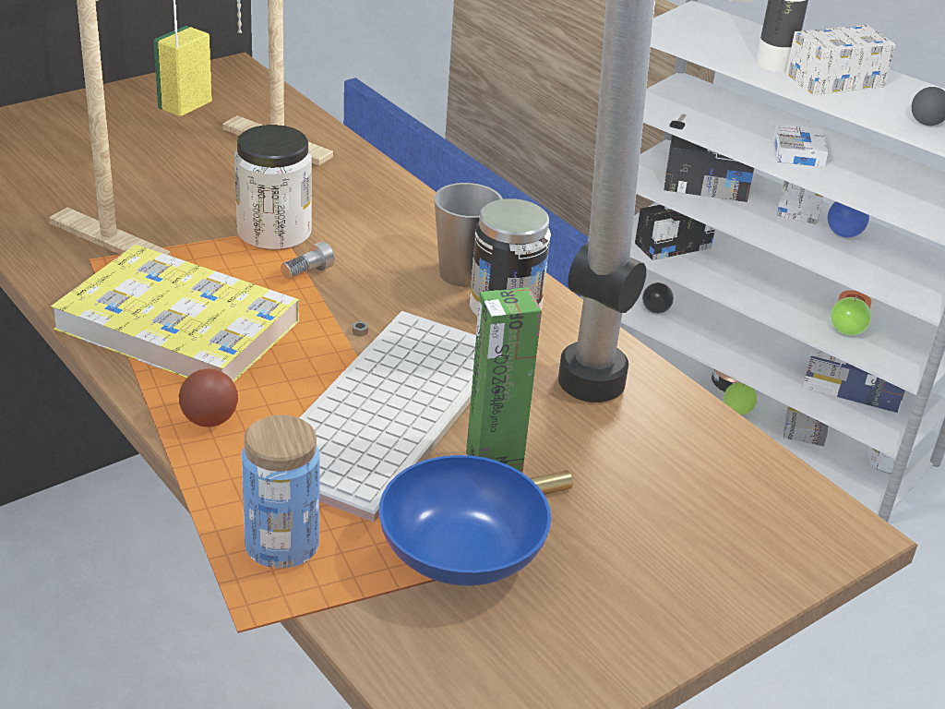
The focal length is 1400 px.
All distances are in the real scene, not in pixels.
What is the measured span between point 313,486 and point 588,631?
0.863ft

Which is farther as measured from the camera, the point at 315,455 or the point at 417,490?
the point at 417,490

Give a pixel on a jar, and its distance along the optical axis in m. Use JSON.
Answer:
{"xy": [509, 249], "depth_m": 1.478}

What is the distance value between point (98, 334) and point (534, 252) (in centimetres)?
46.5

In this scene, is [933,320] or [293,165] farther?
[933,320]

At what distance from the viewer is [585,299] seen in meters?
1.398

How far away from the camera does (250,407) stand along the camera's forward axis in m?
1.393

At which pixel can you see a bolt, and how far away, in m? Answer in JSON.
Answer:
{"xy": [309, 260], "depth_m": 1.579}

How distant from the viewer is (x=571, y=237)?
2.642m

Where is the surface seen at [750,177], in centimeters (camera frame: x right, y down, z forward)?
(46.9, -29.8, 235.6)

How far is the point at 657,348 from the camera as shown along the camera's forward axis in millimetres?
2704

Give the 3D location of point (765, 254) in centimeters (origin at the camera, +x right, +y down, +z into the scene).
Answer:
(52.6, -18.0, 250.6)

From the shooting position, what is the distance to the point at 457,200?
160.3 cm

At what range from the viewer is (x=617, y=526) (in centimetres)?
129.2

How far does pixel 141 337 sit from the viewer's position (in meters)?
1.426

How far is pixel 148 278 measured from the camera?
4.967 feet

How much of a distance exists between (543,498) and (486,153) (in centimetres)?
195.7

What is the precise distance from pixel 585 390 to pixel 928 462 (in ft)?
4.149

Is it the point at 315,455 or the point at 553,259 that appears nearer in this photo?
the point at 315,455
